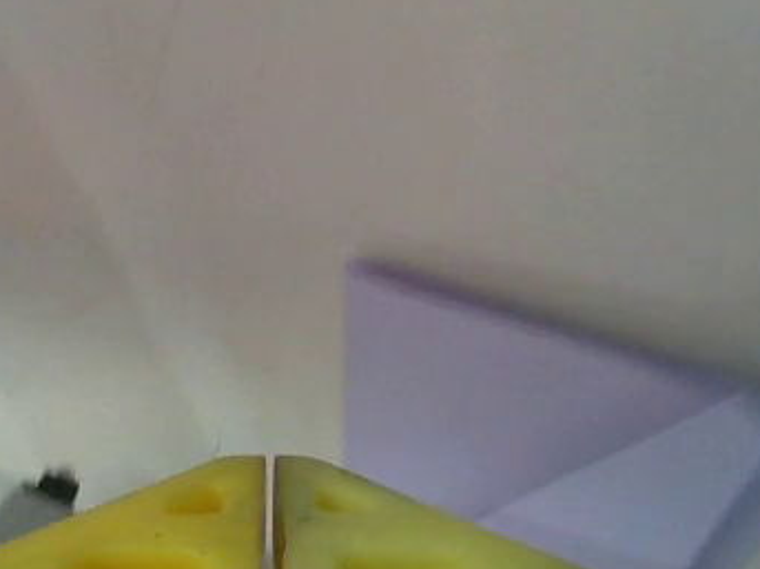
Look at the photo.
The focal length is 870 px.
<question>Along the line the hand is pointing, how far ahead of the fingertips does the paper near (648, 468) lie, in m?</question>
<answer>0.033 m along the approach axis.</answer>
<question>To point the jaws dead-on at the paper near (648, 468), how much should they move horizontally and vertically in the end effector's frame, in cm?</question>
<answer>It's 6.0 cm to the right and 2.8 cm down in the gripper's frame.</answer>
